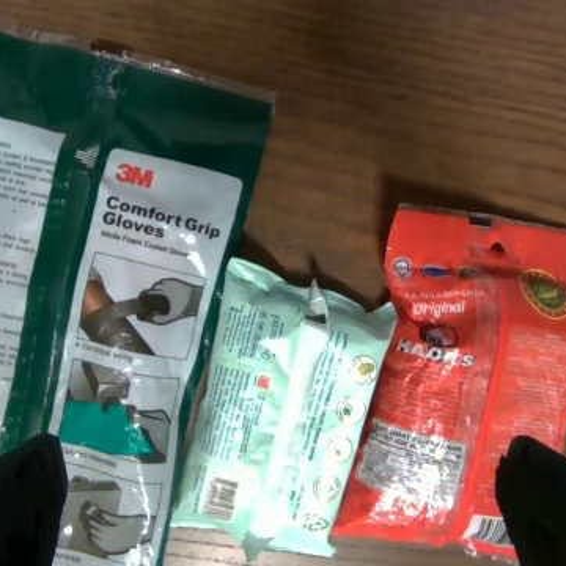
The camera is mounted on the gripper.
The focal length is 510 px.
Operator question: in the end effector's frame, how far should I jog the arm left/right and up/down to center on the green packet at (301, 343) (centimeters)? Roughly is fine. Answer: 1 centimeter right, then 5 centimeters down
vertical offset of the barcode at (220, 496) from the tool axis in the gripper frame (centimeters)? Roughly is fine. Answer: 11 centimeters down
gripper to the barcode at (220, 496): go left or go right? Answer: left
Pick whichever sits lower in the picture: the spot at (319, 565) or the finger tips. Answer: the spot at (319, 565)
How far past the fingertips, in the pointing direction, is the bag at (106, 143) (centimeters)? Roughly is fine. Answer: 16 centimeters
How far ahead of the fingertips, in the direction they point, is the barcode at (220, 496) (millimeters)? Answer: 93 millimeters
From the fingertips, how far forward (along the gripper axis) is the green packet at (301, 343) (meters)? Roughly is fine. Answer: 0.12 meters
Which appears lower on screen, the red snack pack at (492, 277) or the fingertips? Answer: the fingertips
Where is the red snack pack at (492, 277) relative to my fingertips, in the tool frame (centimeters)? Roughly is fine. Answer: 10 centimeters right, then 3 centimeters down, then 14 centimeters forward
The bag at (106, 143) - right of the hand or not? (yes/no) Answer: no
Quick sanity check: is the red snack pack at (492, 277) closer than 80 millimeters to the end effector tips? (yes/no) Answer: no
